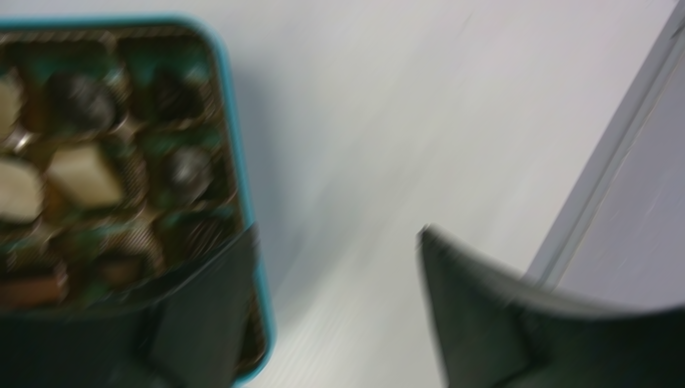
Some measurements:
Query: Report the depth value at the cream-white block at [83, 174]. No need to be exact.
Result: 162 mm
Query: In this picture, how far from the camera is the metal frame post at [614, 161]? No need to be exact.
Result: 355 mm
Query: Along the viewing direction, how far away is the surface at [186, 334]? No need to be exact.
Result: 80 mm
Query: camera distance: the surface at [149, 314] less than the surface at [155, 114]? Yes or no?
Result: Yes
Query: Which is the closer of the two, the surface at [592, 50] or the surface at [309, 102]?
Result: The surface at [309, 102]
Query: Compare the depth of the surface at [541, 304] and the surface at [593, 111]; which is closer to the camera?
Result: The surface at [541, 304]
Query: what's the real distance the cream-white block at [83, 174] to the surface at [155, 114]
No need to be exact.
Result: 43 mm
